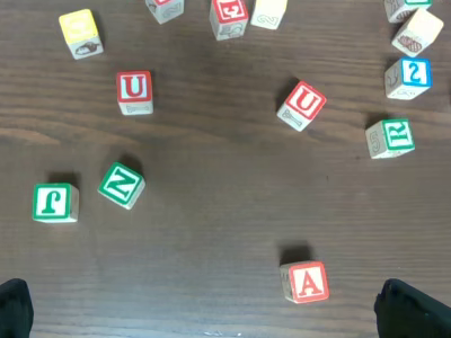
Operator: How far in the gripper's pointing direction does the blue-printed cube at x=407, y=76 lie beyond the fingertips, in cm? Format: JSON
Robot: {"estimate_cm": 28.6}
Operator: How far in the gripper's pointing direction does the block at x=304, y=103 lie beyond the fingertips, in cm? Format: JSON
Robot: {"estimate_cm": 26.1}
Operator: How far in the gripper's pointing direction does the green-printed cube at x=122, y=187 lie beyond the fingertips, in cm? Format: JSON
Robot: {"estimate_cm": 20.2}
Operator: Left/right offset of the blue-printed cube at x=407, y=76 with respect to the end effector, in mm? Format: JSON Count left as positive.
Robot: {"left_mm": -199}
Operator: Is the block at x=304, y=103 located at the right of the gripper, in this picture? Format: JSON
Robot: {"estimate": true}
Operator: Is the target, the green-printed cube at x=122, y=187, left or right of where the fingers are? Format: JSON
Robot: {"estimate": "left"}
